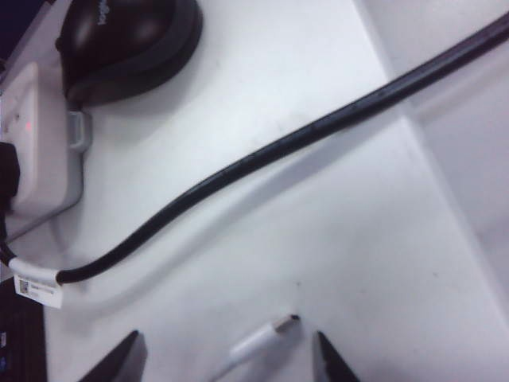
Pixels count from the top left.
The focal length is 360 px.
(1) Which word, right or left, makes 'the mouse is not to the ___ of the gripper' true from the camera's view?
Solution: right
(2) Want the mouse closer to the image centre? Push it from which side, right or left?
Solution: left
